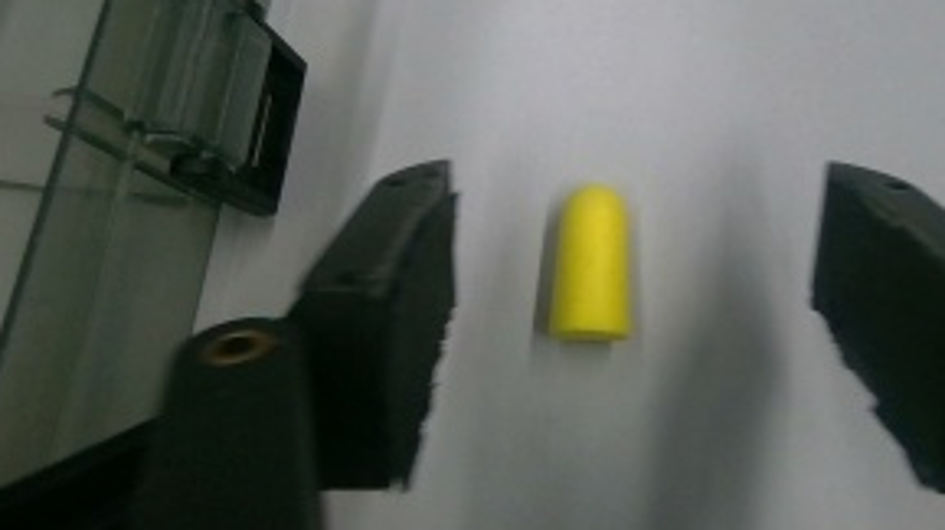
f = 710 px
Operator: Point to the small yellow foam cylinder.
Robot: (590,263)
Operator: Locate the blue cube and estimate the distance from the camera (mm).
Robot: No blue cube in view
